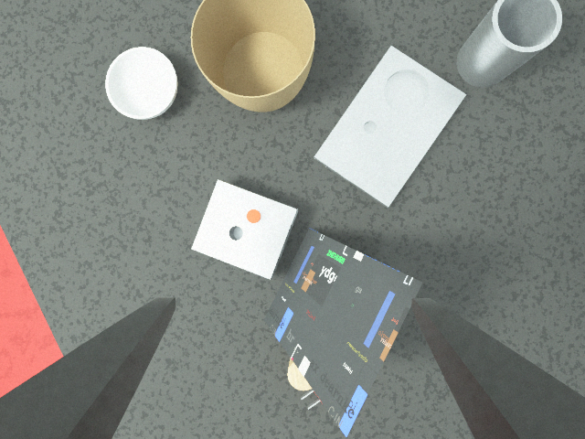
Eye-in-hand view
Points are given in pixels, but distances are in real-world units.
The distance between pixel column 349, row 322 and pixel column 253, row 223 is 6.2 inches.
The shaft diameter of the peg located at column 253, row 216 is 0.6 inches.
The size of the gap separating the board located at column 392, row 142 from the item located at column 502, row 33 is 0.6 inches.
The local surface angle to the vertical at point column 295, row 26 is 10°.
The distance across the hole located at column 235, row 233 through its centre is 0.6 inches.
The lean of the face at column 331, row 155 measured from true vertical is 90°.
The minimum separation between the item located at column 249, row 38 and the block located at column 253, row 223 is 3.2 inches.
